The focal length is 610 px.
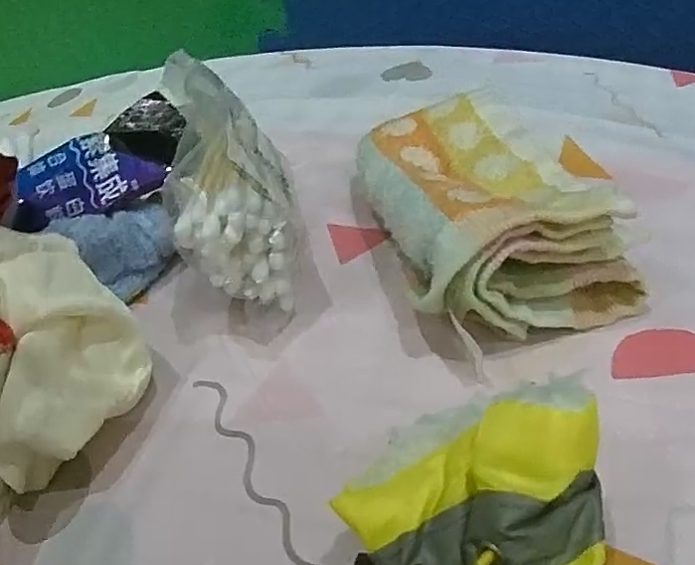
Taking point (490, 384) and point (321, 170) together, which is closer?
point (490, 384)

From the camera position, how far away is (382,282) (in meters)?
0.206

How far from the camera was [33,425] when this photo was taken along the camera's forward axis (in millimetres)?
141

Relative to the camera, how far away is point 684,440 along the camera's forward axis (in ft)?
0.451

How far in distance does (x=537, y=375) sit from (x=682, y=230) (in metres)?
0.102

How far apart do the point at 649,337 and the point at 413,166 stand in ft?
0.329

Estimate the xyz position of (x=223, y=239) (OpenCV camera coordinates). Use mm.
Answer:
(-36, -13, 173)

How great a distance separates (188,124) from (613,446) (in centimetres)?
17.7

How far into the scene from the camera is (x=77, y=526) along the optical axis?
0.477 feet

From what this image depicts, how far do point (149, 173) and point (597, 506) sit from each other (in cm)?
18.8

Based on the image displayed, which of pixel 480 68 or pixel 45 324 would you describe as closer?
pixel 45 324

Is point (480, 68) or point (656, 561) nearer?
point (656, 561)

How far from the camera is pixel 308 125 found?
316 mm

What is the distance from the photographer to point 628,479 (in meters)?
0.132

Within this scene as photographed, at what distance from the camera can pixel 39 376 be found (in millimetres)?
146

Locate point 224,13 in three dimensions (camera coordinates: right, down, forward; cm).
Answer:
(-10.3, -21.2, 44.1)

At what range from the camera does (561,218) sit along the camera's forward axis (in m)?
0.152
